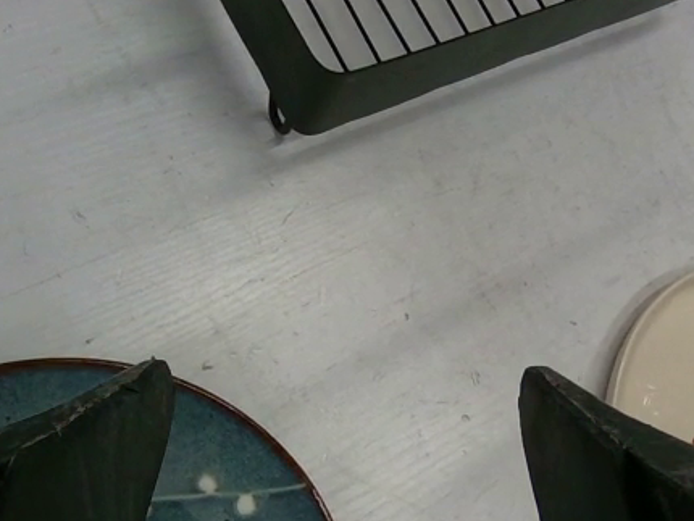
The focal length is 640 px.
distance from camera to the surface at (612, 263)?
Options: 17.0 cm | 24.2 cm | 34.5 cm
34.5 cm

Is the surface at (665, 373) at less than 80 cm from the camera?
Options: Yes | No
Yes

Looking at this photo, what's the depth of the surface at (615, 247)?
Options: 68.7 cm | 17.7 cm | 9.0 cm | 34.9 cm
34.9 cm

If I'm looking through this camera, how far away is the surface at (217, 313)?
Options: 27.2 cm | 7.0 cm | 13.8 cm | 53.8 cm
27.2 cm

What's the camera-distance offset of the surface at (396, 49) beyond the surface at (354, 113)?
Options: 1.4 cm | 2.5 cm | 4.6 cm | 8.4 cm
4.6 cm

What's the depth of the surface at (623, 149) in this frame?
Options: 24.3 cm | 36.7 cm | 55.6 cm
36.7 cm

